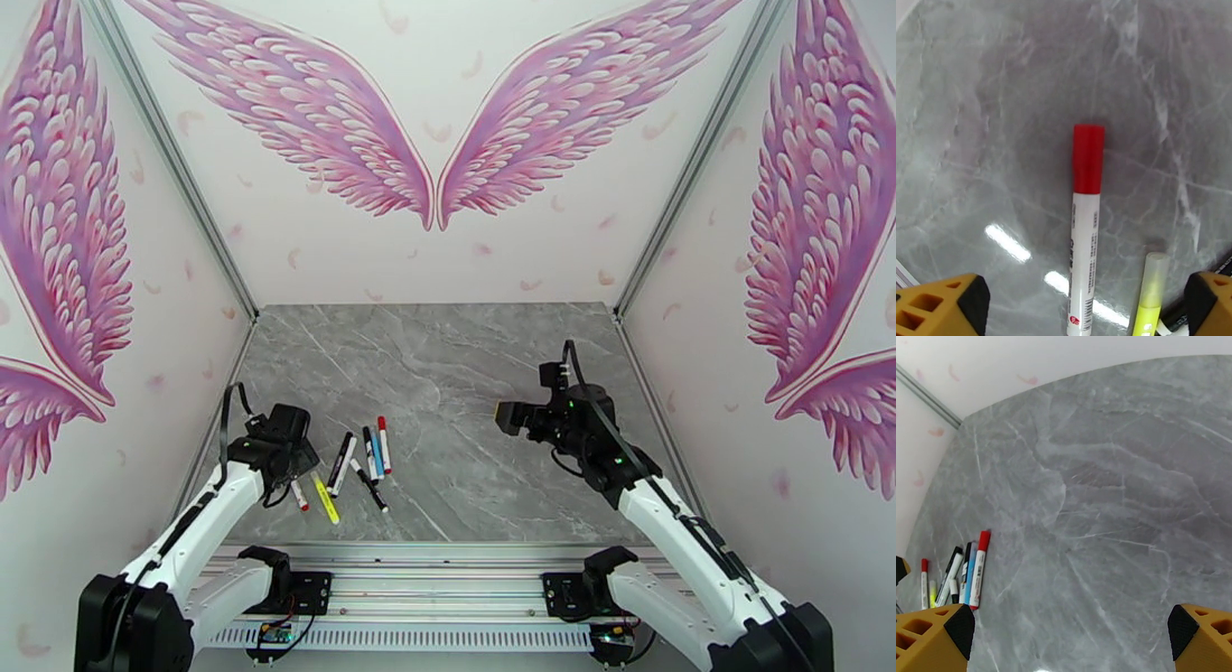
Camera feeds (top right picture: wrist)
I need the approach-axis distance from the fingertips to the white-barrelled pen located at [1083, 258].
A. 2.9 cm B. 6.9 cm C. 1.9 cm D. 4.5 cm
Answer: D.
